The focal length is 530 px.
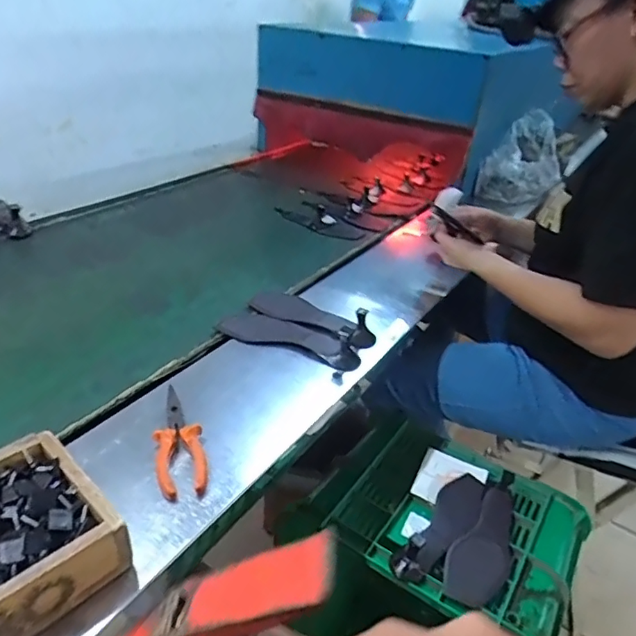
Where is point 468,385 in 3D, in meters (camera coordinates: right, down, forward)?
(0.241, 0.109, 0.852)

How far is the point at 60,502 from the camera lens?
461 millimetres

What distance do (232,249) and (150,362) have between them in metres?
0.376

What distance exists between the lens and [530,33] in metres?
0.910

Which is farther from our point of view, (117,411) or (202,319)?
(202,319)

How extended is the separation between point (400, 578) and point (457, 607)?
78mm

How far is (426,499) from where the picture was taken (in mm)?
819

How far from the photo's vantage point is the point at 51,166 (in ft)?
6.984

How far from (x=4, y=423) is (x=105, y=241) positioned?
0.487m

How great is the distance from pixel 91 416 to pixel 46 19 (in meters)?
1.845

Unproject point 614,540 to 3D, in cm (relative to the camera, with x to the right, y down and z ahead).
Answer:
(80.1, 60.1, 143.4)

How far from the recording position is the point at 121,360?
0.737 meters

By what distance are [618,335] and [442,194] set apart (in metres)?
0.548

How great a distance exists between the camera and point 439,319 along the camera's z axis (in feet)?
3.706

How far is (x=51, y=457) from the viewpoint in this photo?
503 millimetres

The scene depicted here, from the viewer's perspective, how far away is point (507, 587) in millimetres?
711

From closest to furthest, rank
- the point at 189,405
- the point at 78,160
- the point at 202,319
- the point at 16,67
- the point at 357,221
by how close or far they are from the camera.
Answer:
the point at 189,405 < the point at 202,319 < the point at 357,221 < the point at 16,67 < the point at 78,160

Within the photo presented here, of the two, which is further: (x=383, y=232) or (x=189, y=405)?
(x=383, y=232)

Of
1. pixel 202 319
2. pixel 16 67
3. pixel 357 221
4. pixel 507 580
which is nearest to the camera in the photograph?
pixel 507 580

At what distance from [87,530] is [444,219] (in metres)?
0.718

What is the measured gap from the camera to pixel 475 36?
2191 millimetres

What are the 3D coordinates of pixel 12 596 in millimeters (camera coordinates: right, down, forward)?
(-224, 204, 390)

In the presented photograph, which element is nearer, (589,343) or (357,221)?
(589,343)
